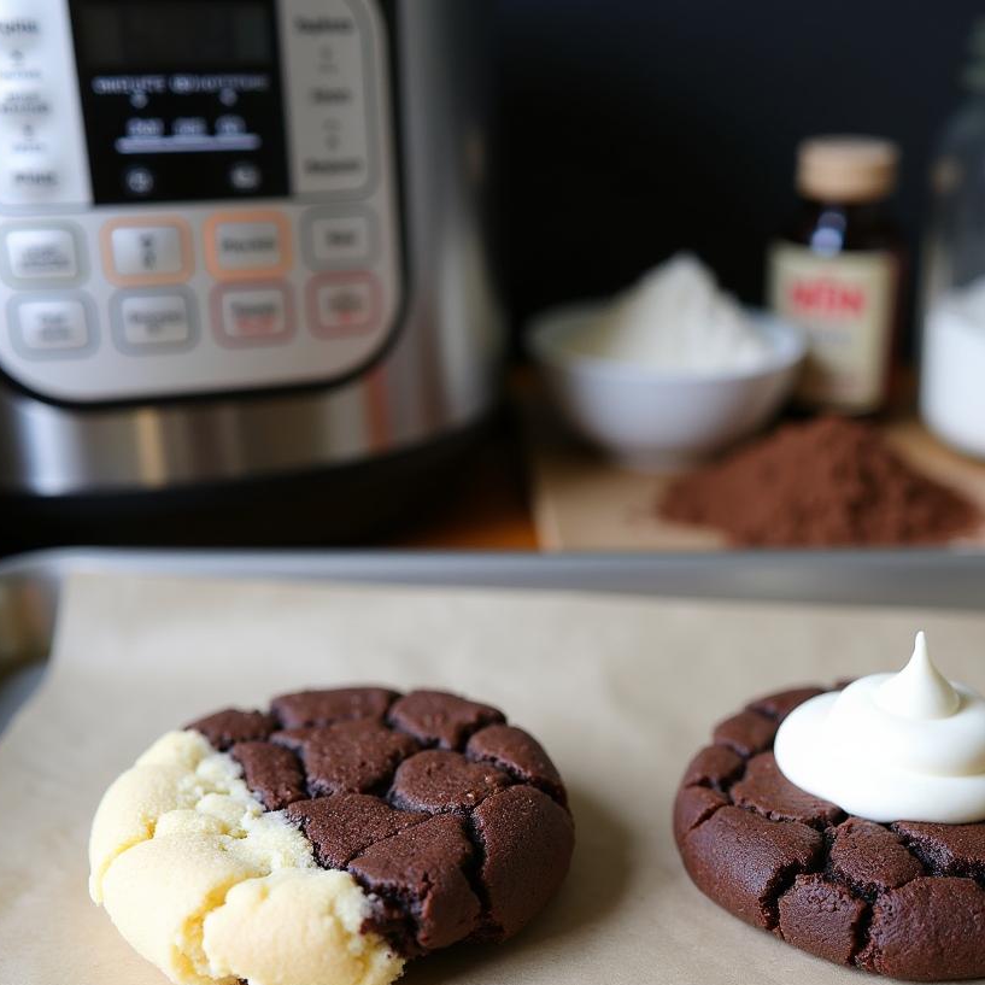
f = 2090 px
the vanilla extract bottle seen at (842, 273) longest dimension: 87 mm
distance from camera to the white ceramic bowl seen at (658, 396): 619 mm
required jaw opening for the vanilla extract bottle seen at (842, 273): 42 mm
depth of the cocoa powder pile seen at (819, 491): 597 mm
the cocoa powder pile seen at (819, 491) actual length: 89 mm
